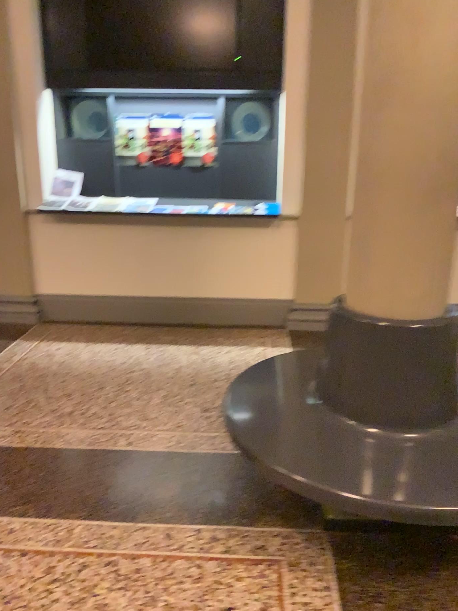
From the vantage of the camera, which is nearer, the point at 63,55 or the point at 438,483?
the point at 438,483

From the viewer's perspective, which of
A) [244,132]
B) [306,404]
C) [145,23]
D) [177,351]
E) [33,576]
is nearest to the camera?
[33,576]

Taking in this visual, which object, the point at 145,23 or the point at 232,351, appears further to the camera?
the point at 145,23

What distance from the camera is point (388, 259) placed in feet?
6.35

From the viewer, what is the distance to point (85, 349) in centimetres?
400

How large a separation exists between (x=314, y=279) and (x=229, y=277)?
0.73 meters

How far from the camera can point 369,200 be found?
6.23 ft

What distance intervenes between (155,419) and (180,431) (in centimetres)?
20

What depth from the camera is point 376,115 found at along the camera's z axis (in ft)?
5.97

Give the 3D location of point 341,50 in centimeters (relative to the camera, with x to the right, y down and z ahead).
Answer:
(85, -193, 398)

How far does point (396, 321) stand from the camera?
6.45 feet

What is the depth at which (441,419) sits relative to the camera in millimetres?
2042

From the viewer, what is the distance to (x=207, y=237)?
4508mm

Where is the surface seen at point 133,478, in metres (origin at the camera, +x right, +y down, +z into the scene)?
(-0.44, 0.79, 2.42)

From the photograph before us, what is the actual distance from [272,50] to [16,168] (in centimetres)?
230

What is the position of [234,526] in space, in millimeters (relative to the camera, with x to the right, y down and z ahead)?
(23, 881, 2126)

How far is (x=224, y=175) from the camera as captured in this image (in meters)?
4.67

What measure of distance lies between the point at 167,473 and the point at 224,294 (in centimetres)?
234

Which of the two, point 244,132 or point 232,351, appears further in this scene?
point 244,132

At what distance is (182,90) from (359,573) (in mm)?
3803

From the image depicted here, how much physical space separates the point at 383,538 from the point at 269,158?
3395 millimetres

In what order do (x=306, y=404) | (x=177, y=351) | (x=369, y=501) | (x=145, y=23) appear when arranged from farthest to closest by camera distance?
(x=145, y=23) → (x=177, y=351) → (x=306, y=404) → (x=369, y=501)

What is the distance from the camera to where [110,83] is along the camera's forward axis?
4.36m
